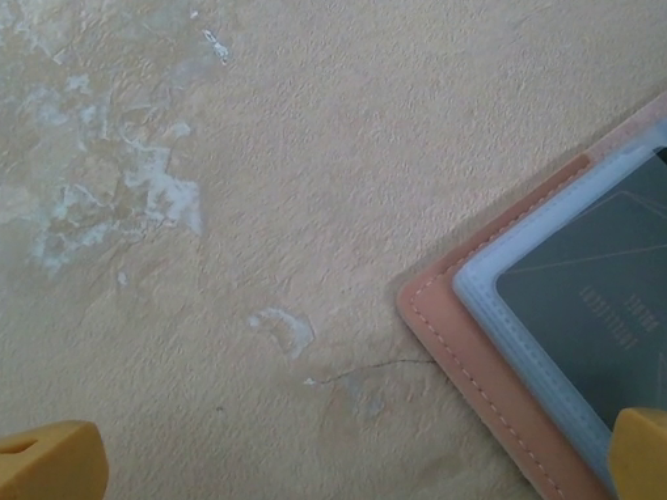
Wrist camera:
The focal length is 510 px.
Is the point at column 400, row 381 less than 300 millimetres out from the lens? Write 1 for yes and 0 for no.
1
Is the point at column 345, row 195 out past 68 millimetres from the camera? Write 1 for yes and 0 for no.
1
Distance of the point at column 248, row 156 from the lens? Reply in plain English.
It's 128 millimetres away.
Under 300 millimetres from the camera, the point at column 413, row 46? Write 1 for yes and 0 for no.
1
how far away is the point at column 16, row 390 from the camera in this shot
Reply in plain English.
About 117 millimetres from the camera.
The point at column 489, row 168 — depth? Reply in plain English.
Depth: 124 millimetres.
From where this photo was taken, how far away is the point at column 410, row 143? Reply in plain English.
The depth is 127 millimetres.
